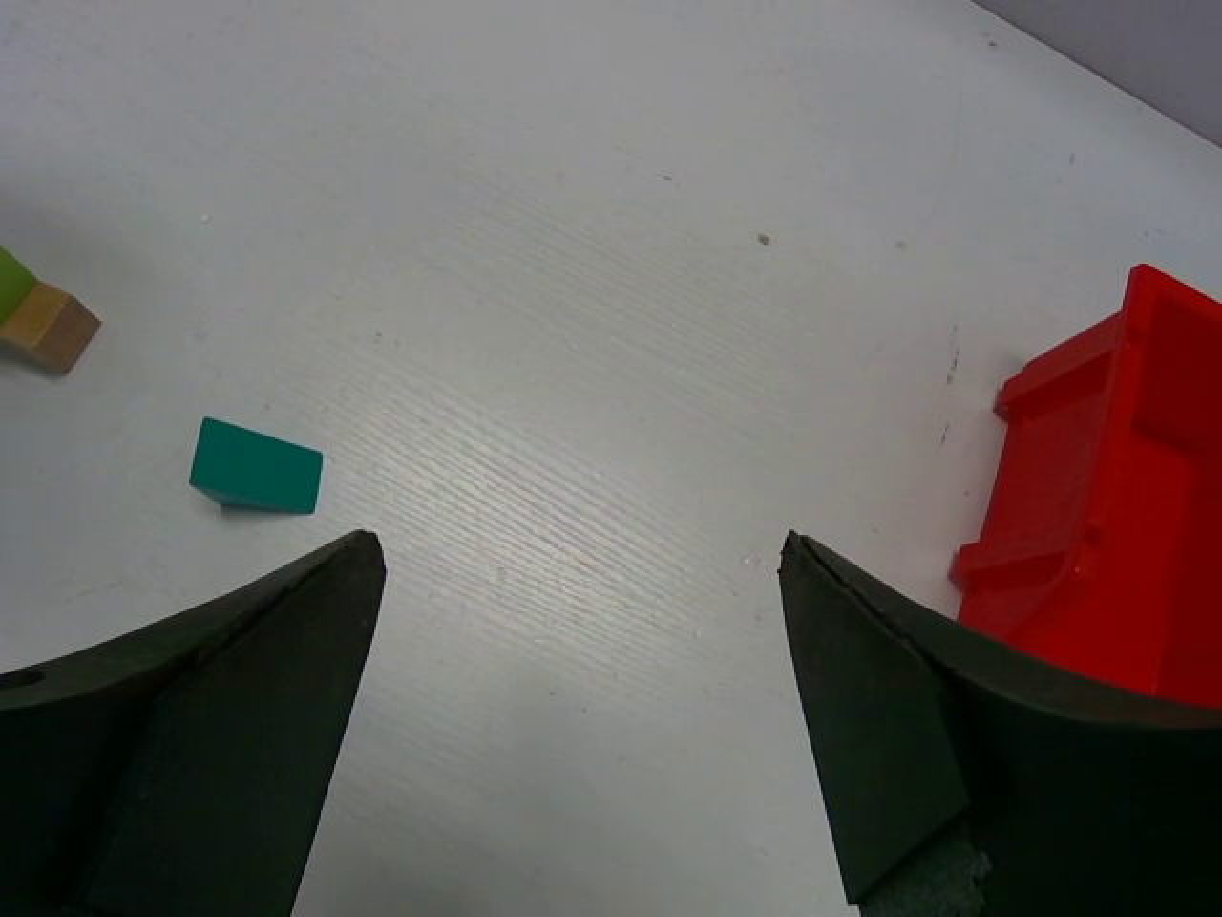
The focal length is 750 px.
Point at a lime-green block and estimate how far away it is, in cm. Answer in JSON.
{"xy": [20, 281], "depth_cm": 26.5}
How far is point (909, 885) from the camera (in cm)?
8.8
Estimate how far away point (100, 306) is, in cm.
29.9
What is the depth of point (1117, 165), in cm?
41.5
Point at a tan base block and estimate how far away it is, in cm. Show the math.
Location: (48, 325)
Endpoints: (33, 354), (68, 295)
Size in the image = √((68 - 33)² + (354 - 295)²) = 69 px
True size ≈ 2.5 cm
Depth = focal length × true size / size in the image = 750 × 2.5 / 69 = 27.2 cm
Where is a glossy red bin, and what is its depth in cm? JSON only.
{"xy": [1093, 572], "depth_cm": 25.9}
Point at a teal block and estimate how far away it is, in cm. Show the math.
Location: (249, 469)
Endpoints: (196, 455), (318, 493)
Size in the image = √((318 - 196)² + (493 - 455)²) = 128 px
True size ≈ 4.7 cm
Depth = focal length × true size / size in the image = 750 × 4.7 / 128 = 27.5 cm
